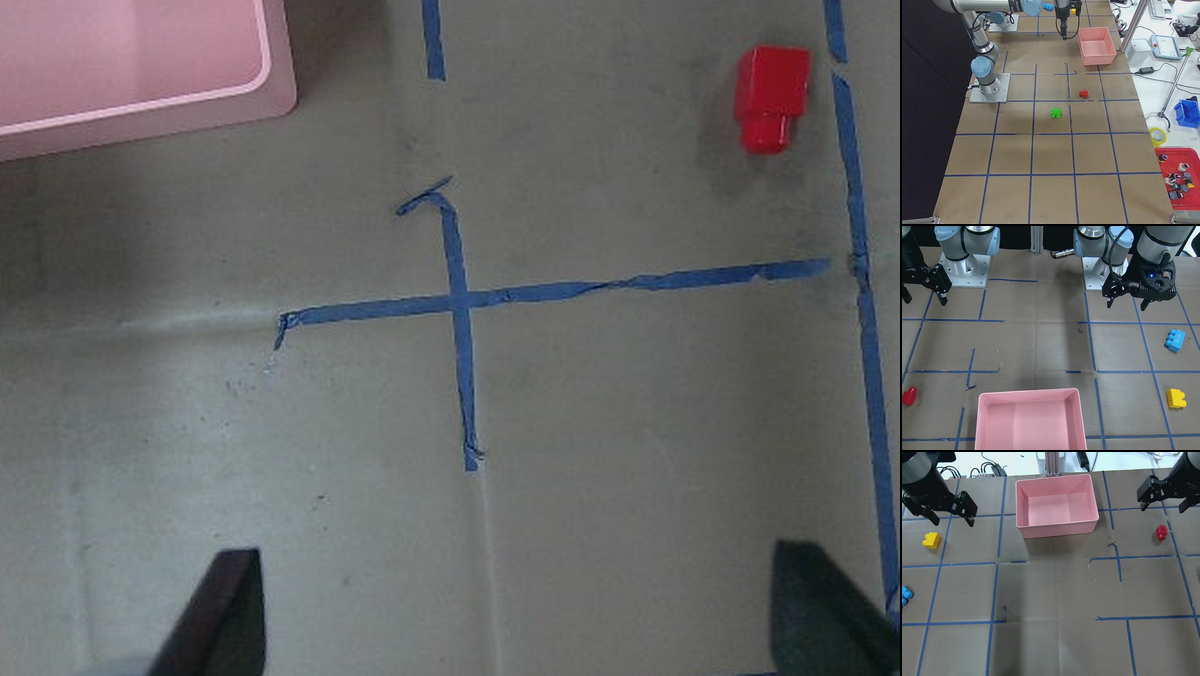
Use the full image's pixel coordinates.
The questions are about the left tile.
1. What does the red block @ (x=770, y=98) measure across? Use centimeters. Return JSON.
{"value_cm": 3.7}
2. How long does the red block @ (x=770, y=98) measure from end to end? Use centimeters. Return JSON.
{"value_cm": 5.9}
